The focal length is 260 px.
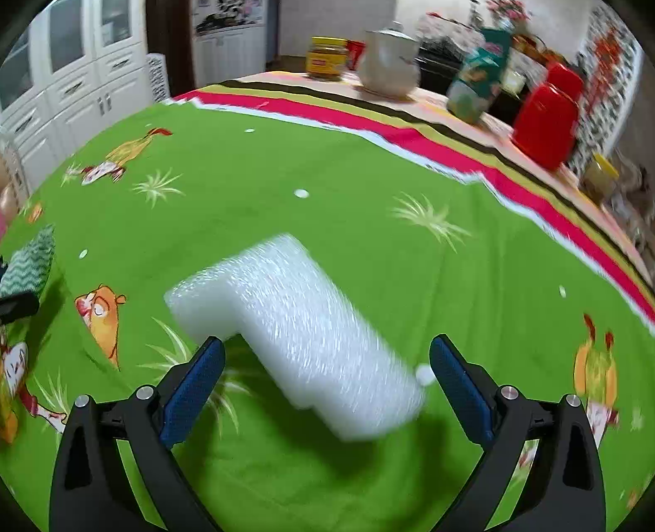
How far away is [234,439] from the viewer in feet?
0.315

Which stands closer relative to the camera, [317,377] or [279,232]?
[317,377]

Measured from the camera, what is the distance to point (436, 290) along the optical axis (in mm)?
158

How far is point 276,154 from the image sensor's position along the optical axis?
0.240 metres

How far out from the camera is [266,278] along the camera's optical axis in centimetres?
9.9

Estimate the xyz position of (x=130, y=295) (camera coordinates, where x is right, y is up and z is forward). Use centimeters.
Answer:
(-13.1, -1.9, 13.4)

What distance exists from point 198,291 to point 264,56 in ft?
11.375

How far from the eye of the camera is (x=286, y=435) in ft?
0.331

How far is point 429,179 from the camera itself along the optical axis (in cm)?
23.7

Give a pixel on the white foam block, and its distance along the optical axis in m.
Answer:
[297,327], 0.090 m

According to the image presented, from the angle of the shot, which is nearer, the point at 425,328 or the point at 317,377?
the point at 317,377

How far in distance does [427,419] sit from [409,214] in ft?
0.505

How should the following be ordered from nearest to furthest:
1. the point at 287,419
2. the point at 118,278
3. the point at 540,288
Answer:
the point at 287,419 → the point at 118,278 → the point at 540,288

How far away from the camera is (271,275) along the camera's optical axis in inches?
3.93

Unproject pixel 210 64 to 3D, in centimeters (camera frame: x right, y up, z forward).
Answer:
(-142.3, 245.5, 216.3)

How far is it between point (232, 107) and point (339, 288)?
0.356 m

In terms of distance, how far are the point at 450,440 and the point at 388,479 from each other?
0.127ft

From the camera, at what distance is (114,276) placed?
139 mm
